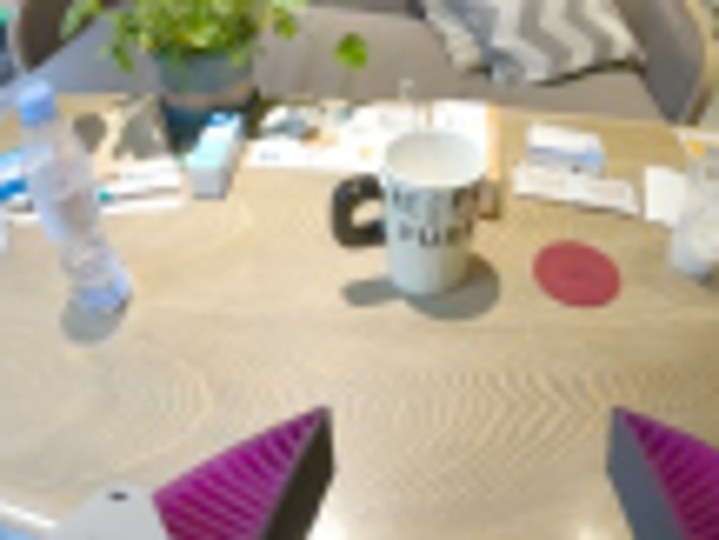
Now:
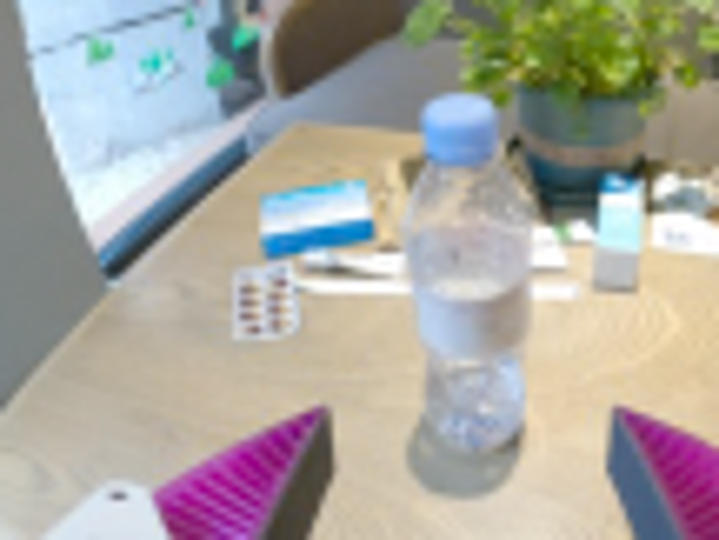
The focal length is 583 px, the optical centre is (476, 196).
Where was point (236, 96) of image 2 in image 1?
[2, 72]
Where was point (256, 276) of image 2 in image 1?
out of view
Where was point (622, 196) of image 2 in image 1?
[221, 128]
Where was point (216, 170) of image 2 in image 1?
out of view
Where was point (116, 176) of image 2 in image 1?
out of view
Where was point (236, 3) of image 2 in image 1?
out of view
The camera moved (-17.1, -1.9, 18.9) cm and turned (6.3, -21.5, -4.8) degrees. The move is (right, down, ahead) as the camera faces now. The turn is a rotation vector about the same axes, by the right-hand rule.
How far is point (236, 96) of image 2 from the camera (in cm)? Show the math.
Same point in image 1: (2, 72)
Lens distortion: too large to triangulate
Estimated depth ≈ 149.3 cm
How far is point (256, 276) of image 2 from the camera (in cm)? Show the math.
Same point in image 1: out of view, so can't triangulate
Estimated depth ≈ 48.9 cm
